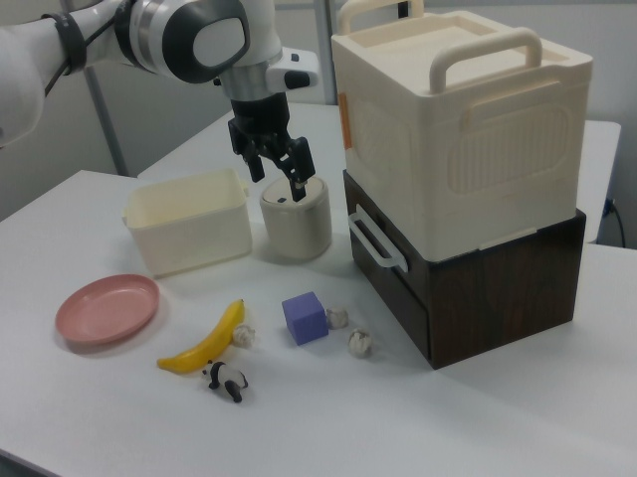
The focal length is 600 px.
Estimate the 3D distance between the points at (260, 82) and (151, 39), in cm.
14.9
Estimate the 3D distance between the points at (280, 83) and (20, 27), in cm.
29.8
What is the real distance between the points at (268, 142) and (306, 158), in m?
0.060
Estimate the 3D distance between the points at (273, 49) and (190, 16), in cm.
13.2
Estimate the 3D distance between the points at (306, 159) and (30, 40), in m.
0.361
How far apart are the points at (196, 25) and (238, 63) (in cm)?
10.0
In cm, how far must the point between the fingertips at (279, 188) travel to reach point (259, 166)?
4.9
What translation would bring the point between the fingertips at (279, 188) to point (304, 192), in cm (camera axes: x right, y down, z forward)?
3.9, 0.9, -3.9
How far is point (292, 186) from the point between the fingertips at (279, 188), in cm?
5.6
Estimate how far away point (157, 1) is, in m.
0.665
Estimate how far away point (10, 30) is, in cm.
56.0
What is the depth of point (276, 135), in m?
0.821
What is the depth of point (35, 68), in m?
0.554
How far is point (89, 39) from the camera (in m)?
0.689
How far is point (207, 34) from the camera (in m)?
0.656
